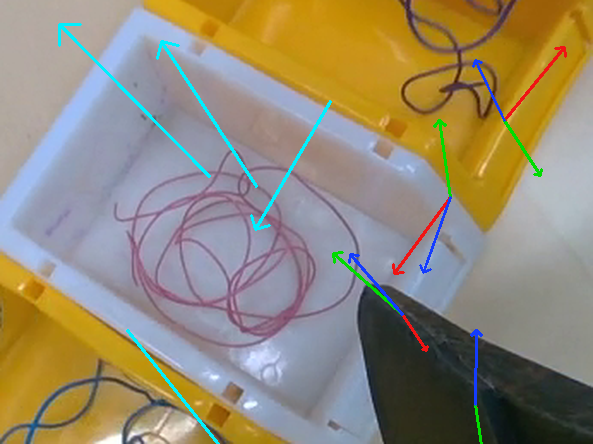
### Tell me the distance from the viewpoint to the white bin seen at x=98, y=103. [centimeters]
27.8 cm

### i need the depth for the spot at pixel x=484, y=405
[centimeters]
9.1 cm

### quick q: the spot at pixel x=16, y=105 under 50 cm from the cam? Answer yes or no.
yes

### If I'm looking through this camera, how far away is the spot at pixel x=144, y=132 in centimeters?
34.0 cm

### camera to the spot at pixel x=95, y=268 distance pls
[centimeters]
33.1 cm

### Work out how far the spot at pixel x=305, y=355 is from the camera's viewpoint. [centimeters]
32.3 cm

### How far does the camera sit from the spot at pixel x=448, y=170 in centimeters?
27.8 cm

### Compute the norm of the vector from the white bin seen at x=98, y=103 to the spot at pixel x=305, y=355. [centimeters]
15.1 cm

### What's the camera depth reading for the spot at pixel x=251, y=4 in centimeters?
36.7 cm

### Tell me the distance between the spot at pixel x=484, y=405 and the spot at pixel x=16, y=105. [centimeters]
33.4 cm

